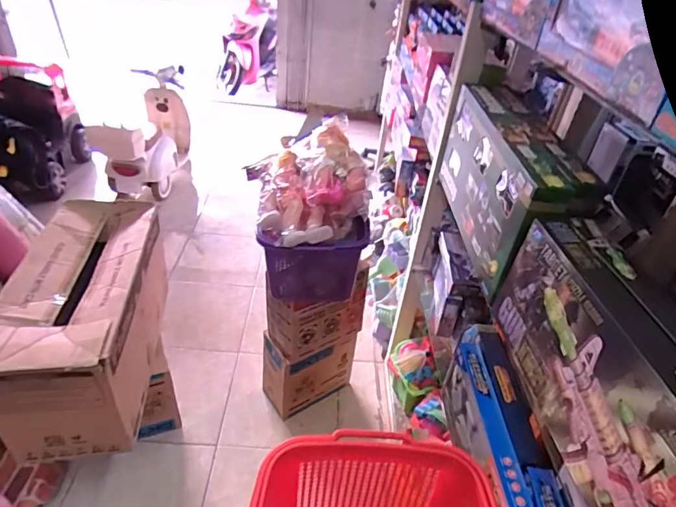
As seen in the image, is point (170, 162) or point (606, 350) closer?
point (606, 350)

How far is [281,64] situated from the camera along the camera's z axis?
107.23 inches

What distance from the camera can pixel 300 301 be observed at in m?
1.20

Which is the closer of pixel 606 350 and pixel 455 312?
pixel 606 350

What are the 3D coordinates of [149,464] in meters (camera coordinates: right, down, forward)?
(-0.545, 0.611, 1.306)

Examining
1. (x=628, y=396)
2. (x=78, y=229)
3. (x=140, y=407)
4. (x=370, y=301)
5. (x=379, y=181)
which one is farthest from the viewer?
(x=379, y=181)

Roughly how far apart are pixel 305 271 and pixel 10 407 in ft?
2.28

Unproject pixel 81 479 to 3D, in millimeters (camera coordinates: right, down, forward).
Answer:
(-722, 636, 1271)

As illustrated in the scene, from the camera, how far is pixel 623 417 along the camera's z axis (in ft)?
1.66

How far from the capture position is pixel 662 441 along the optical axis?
457 millimetres

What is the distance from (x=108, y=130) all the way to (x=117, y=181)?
1.416ft

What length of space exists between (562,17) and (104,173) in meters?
2.40

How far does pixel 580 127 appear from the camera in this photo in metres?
1.11

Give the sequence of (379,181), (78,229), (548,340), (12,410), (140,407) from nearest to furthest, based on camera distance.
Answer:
(548,340) → (12,410) → (140,407) → (78,229) → (379,181)

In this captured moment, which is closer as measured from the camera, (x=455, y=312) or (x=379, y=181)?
(x=455, y=312)

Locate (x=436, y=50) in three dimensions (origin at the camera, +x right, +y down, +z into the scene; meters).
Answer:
(0.313, -0.645, 1.438)

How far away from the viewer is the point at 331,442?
586 millimetres

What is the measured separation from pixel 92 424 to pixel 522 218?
101.6cm

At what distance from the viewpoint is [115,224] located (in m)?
1.34

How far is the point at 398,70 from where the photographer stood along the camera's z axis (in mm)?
2155

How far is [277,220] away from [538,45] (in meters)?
0.64

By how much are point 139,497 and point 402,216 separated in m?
1.39

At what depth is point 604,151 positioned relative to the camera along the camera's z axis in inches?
40.75
